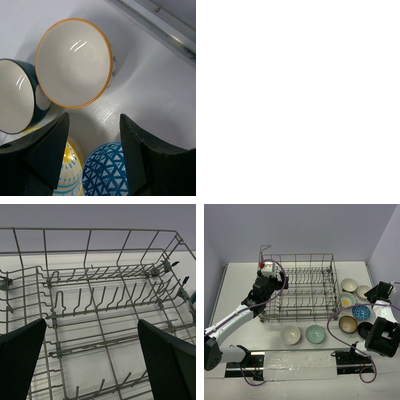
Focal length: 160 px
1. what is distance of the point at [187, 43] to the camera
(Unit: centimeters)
20.9 centimetres
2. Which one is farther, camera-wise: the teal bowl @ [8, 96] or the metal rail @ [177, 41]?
The teal bowl
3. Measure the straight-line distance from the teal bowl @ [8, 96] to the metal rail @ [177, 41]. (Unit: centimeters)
28.6 centimetres
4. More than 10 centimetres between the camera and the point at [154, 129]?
Yes
